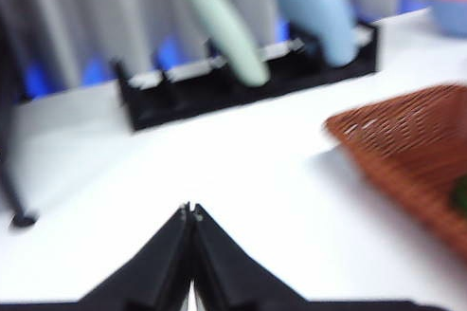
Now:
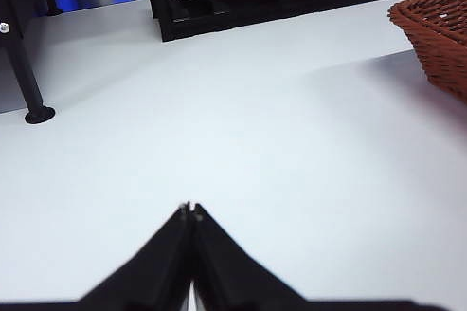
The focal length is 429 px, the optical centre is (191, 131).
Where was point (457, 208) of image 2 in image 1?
out of view
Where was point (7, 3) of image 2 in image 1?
out of view
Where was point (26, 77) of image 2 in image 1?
[10, 194]
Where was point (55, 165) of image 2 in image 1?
[42, 280]
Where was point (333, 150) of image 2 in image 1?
[285, 254]
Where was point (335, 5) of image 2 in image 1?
[284, 92]
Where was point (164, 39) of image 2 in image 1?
[134, 128]
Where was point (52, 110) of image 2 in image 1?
[34, 217]
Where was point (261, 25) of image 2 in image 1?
[219, 114]
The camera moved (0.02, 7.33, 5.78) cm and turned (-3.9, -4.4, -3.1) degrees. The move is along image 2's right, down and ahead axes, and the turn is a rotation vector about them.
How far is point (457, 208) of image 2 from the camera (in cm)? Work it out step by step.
Same point in image 1: out of view, so can't triangulate
Depth ~ 26.2 cm
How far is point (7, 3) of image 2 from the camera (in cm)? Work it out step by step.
Same point in image 1: out of view, so can't triangulate
Depth ~ 36.1 cm
